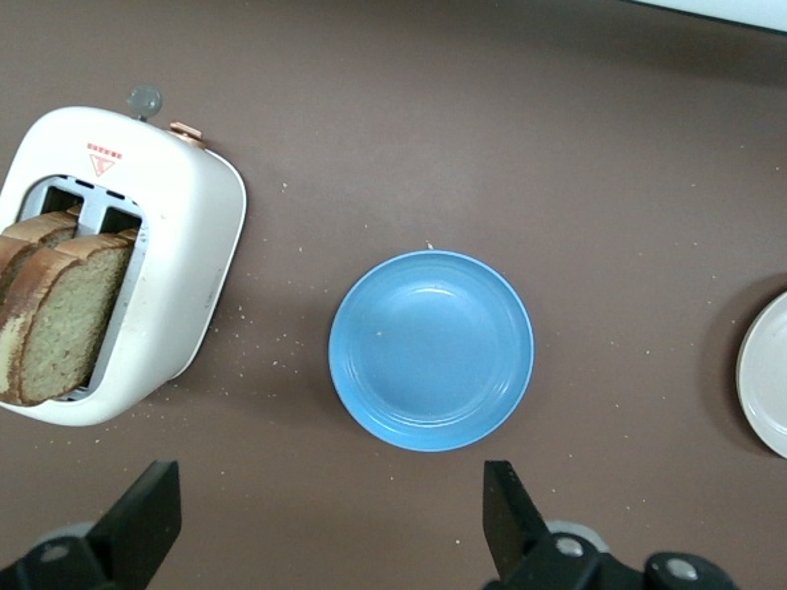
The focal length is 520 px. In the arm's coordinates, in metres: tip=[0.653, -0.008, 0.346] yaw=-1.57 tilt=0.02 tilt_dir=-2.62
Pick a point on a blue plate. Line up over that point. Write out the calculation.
Blue plate: pixel (431, 340)
Going straight down, the gripper lands at: (351, 304)
Offset right in the picture ≈ 0.078 m
Offset up in the picture ≈ -0.040 m
Picture right, in the arm's axes = (cos(yaw), sin(yaw)) = (cos(-1.57), sin(-1.57)) = (0.001, -1.000)
Picture up, in the arm's axes = (-sin(yaw), cos(yaw)) = (1.000, 0.001)
Move = offset right · picture right + offset up · picture up = 0.078 · (0.001, -1.000) + (-0.040) · (1.000, 0.001) = (-0.040, -0.078) m
Goal = tip + move = (0.653, -0.008) + (-0.040, -0.078) = (0.613, -0.086) m
Distance to move = √((-0.040)² + (-0.078)²) = 0.088 m
Lined up to begin with (within 0.02 m)? 0.088 ≥ 0.02, so no
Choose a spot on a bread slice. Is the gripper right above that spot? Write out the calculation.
Bread slice: pixel (59, 303)
Going straight down, the gripper lands at: (351, 304)
Offset right in the picture ≈ -0.167 m
Offset up in the picture ≈ 0.035 m
Picture right, in the arm's axes = (cos(yaw), sin(yaw)) = (cos(-1.57), sin(-1.57)) = (0.001, -1.000)
Picture up, in the arm's axes = (-sin(yaw), cos(yaw)) = (1.000, 0.001)
Move = offset right · picture right + offset up · picture up = -0.167 · (0.001, -1.000) + 0.035 · (1.000, 0.001) = (0.035, 0.167) m
Goal = tip + move = (0.653, -0.008) + (0.035, 0.167) = (0.688, 0.159) m
Distance to move = √(0.035² + 0.167²) = 0.171 m
Lined up (within 0.02 m)? 0.171 ≥ 0.02, so no
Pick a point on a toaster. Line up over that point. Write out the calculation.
Toaster: pixel (136, 174)
Going straight down, the gripper lands at: (351, 304)
Offset right in the picture ≈ -0.139 m
Offset up in the picture ≈ 0.113 m
Picture right, in the arm's axes = (cos(yaw), sin(yaw)) = (cos(-1.57), sin(-1.57)) = (0.001, -1.000)
Picture up, in the arm's axes = (-sin(yaw), cos(yaw)) = (1.000, 0.001)
Move = offset right · picture right + offset up · picture up = -0.139 · (0.001, -1.000) + 0.113 · (1.000, 0.001) = (0.113, 0.139) m
Goal = tip + move = (0.653, -0.008) + (0.113, 0.139) = (0.766, 0.131) m
Distance to move = √(0.113² + 0.139²) = 0.179 m
Lined up to begin with (within 0.02 m)? 0.179 ≥ 0.02, so no
